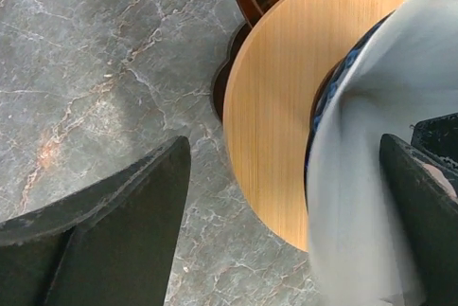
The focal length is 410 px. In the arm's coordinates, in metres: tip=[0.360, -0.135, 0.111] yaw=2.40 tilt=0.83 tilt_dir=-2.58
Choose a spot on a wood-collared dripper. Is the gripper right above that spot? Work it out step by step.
Wood-collared dripper: pixel (278, 103)
Going straight down, the gripper lands at: (278, 141)
Gap right in the picture ≈ 0.001 m
Gap up in the picture ≈ 0.014 m
Picture right, in the arm's axes = (cos(yaw), sin(yaw)) = (cos(2.40), sin(2.40)) = (-0.737, 0.675)
Picture up, in the arm's axes = (-sin(yaw), cos(yaw)) = (-0.675, -0.737)
Move = gap right × picture right + gap up × picture up = 0.001 × (-0.737, 0.675) + 0.014 × (-0.675, -0.737) = (-0.010, -0.010) m
New position = tip + move = (0.360, -0.135) + (-0.010, -0.010) = (0.350, -0.145) m
Distance to move = √((-0.010)² + (-0.010)²) = 0.014 m
Lined up (within 0.02 m)? 0.014 < 0.02, so yes
